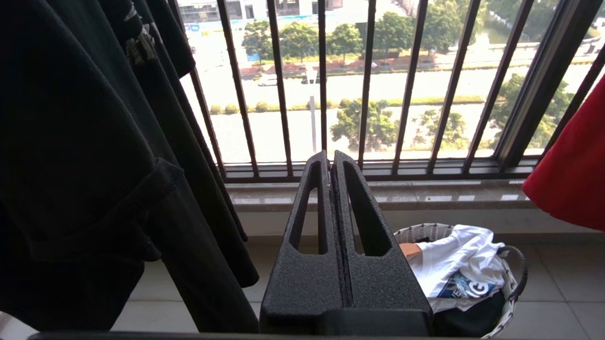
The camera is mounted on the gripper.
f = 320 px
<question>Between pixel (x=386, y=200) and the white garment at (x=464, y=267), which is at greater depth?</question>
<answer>Pixel (x=386, y=200)</answer>
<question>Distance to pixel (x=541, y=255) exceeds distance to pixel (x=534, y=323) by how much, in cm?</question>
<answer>18.0 centimetres</answer>
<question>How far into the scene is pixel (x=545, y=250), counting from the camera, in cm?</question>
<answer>129.8 centimetres</answer>
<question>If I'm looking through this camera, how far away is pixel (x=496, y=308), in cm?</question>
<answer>80.6 centimetres</answer>
